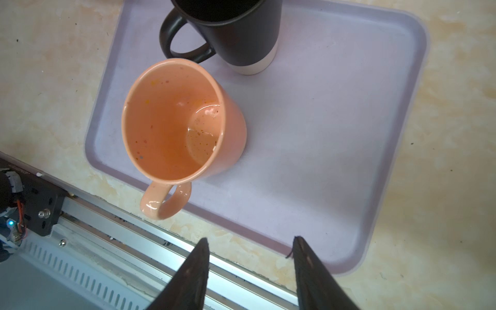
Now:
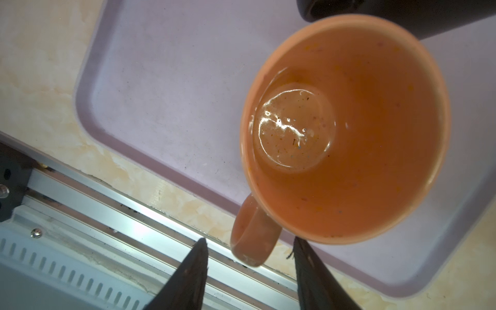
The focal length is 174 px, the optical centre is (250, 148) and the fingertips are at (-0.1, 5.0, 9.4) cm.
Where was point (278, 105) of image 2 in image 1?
[199, 121]
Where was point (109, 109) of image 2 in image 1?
[104, 148]
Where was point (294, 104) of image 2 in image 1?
[210, 117]
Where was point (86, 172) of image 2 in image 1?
[92, 193]
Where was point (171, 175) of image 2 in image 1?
[139, 184]
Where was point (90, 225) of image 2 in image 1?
[96, 235]
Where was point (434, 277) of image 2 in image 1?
[366, 247]
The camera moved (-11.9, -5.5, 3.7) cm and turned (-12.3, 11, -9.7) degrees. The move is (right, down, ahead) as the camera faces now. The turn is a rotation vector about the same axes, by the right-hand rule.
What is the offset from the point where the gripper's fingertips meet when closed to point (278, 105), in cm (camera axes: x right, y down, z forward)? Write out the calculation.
Match in image 1: (199, 121)
Lens distortion: small
Corrected for the turn = (199, 121) rotated by (12.3, -11, 9.7) degrees = (165, 64)
Parallax in x = 165 - 278 = -113 px
Pixels from centre = 165 - 250 = -85 px
Depth = (focal length * move right - pixels from centre * move ahead) / parallax = (174 * (-11.9) - (-85) * 3.7) / (-113) = (-2070.6 - (-314.5)) / (-113) = -1756.1 / (-113) = 15.5 cm
Right of the camera: about 2.5 cm
Down from the camera: about -3.6 cm
Offset = (right, down, depth) - fingertips = (2.5, -3.6, 15.5) - (-0.1, 5.0, 9.4) = (2.6, -8.6, 6.1) cm
Would the fingertips close on that exact spot? no
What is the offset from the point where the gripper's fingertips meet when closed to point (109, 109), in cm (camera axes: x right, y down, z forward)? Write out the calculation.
Match in image 1: (104, 148)
Lens distortion: small
Corrected for the turn = (104, 148) rotated by (12.3, -11, 9.7) degrees = (32, 71)
Parallax in x = 32 - 109 = -77 px
Pixels from centre = 32 - 250 = -218 px
Depth = (focal length * move right - pixels from centre * move ahead) / parallax = (174 * (-11.9) - (-218) * 3.7) / (-77) = (-2070.6 - (-806.6)) / (-77) = -1264 / (-77) = 16.4 cm
Right of the camera: about -13.3 cm
Down from the camera: about -3.4 cm
Offset = (right, down, depth) - fingertips = (-13.3, -3.4, 16.4) - (-0.1, 5.0, 9.4) = (-13.2, -8.4, 7.0) cm
Would the fingertips close on that exact spot? no
